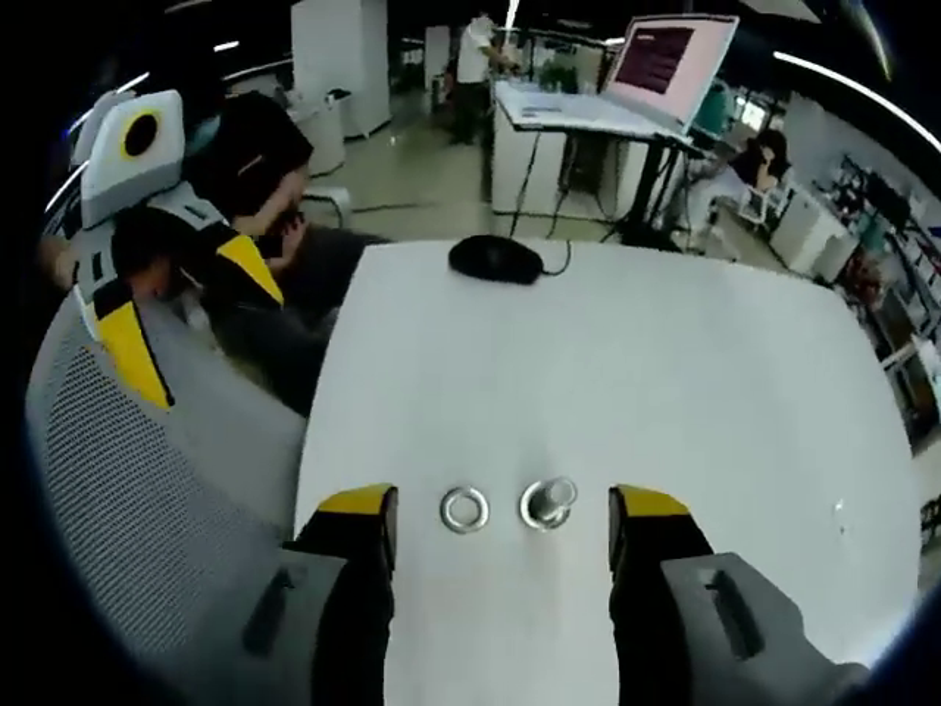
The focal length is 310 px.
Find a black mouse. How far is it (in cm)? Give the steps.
Location: (491, 258)
Opposite edges: (449, 253), (541, 264)
Size in the image = sqrt((541 - 449)^2 + (264 - 253)^2) = 93 px
True size: about 11.1 cm
Depth = focal length * true size / size in the image = 310 * 11.1 / 93 = 37.0 cm
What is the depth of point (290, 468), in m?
0.221
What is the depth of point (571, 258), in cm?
39.2
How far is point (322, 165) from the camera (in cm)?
249.6
